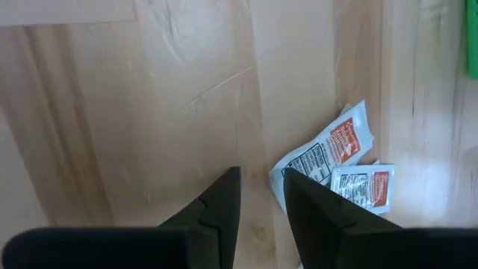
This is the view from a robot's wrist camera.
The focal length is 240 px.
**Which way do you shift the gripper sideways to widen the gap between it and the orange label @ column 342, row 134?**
left

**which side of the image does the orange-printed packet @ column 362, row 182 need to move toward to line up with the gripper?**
left

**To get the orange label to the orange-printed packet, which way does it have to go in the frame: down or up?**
down

